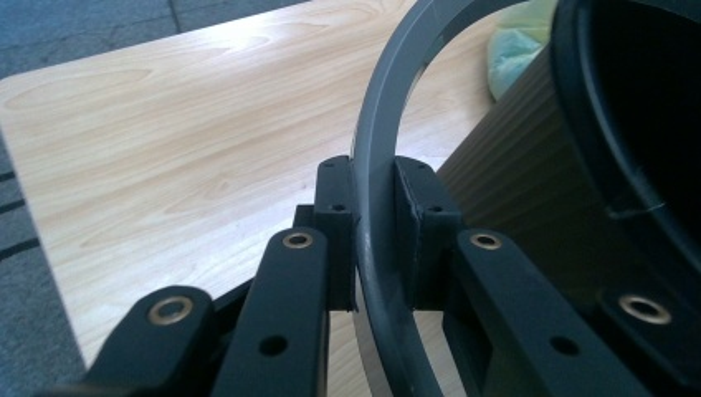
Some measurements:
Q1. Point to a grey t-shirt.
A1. No grey t-shirt in this image.

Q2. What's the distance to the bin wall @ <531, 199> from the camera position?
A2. ~19.7 cm.

